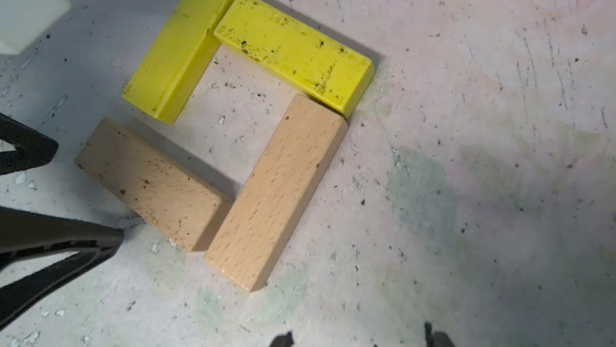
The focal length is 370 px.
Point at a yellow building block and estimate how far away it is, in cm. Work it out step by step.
Pixel: (329, 71)
Edges: (280, 77), (309, 27)
Size in pixels = √((309 - 280)² + (77 - 27)²) = 58 px
Actual size ≈ 3.0 cm
Depth = focal length · actual size / size in pixels = 370 · 3.0 / 58 = 19.1 cm
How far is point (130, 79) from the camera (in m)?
0.23
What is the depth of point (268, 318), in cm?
17.9
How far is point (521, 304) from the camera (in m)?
0.16
